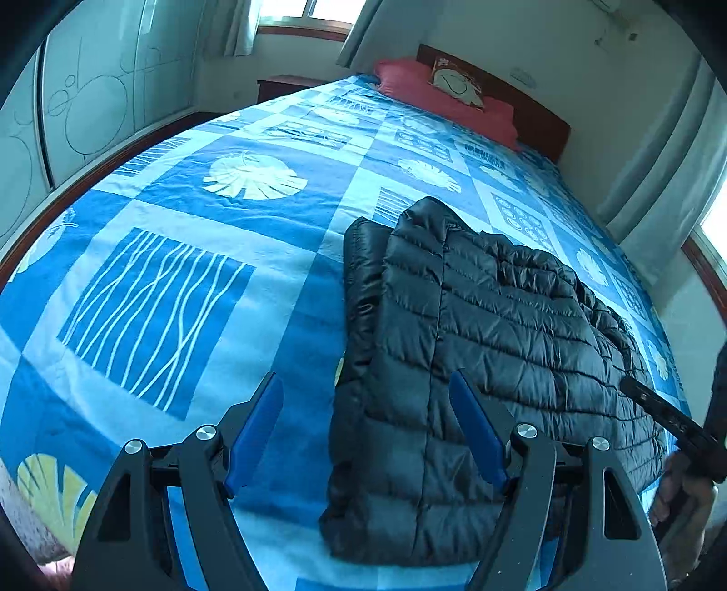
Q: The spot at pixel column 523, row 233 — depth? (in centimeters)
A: 48.2 cm.
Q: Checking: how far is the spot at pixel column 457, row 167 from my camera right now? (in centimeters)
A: 59.9 cm.
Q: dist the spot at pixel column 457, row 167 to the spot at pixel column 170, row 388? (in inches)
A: 27.4 in.
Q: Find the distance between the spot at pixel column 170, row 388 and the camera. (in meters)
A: 0.142 m.
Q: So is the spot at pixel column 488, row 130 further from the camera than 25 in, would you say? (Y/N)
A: Y.
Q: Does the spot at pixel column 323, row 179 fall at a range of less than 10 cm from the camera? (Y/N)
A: N.
